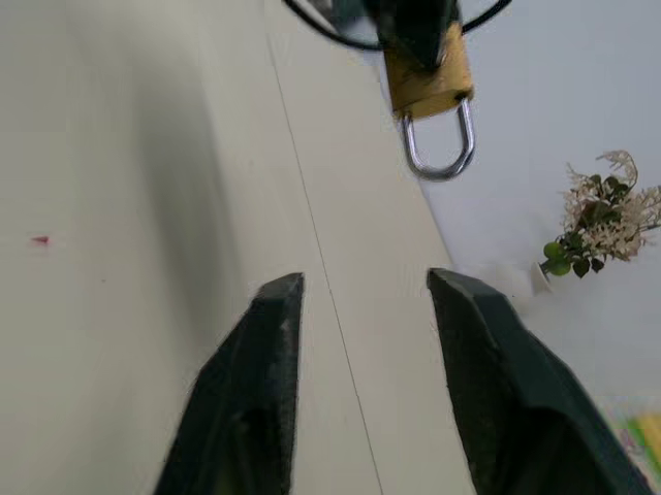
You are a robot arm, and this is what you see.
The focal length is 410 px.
What's the depth of the point at <147, 253> in this frame?

22.8 centimeters.

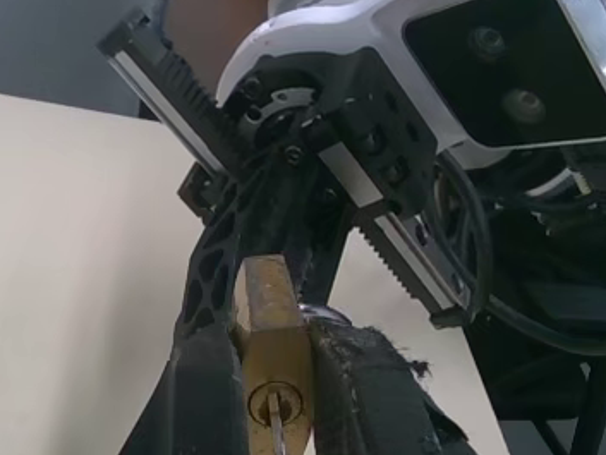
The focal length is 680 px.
What's the depth of the point at <275, 59> in this frame?

17.6 centimeters.

